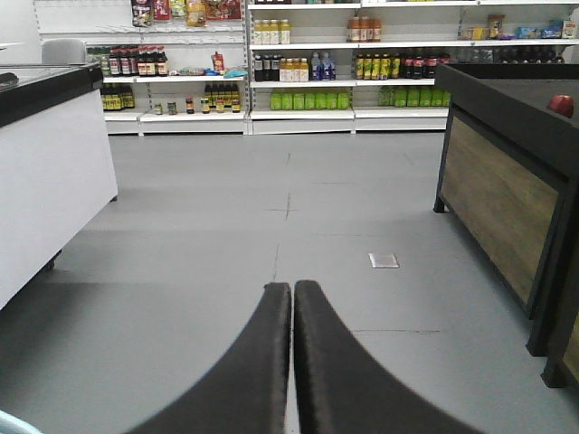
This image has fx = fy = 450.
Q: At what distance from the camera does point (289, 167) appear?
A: Estimated at 312.5 centimeters.
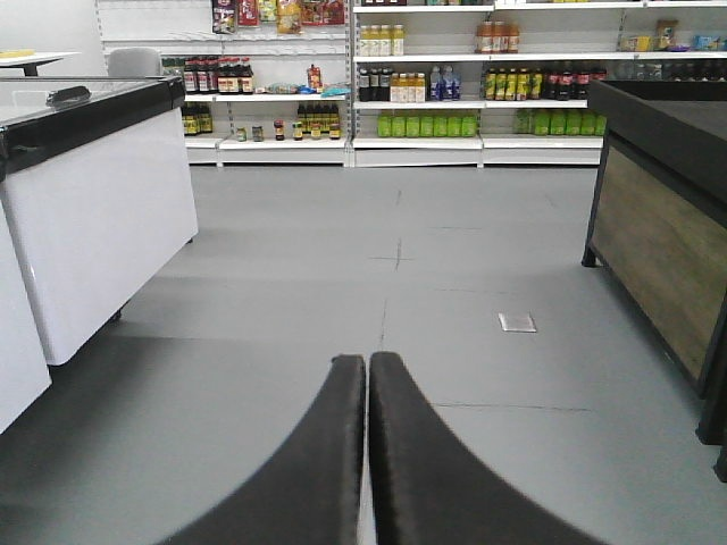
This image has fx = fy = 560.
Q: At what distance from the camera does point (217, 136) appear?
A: Estimated at 425.5 centimeters.
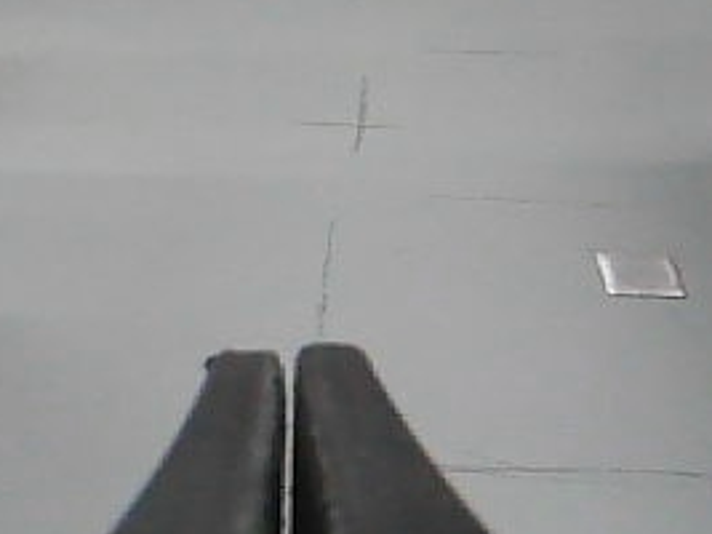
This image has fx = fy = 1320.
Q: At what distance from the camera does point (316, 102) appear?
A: Estimated at 261.7 centimeters.
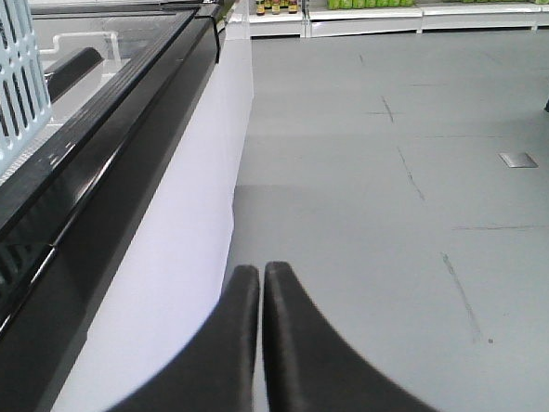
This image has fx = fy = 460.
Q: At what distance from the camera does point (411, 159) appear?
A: Estimated at 201.1 centimeters.
